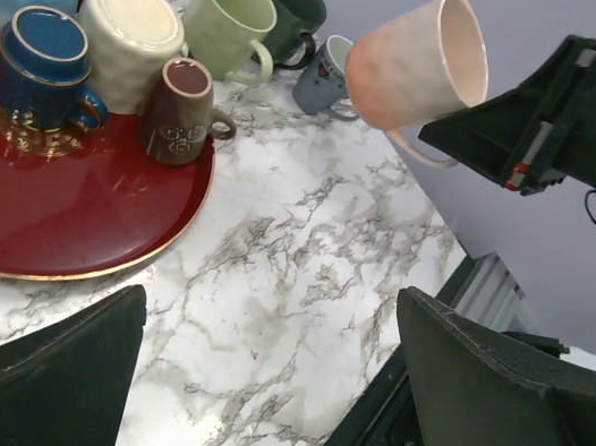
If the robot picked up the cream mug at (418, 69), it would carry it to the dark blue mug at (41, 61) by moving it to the left in the frame.
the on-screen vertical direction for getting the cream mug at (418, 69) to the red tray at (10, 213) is down
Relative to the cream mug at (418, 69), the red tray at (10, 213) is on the left in the image.
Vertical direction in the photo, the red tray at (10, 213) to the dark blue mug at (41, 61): up.
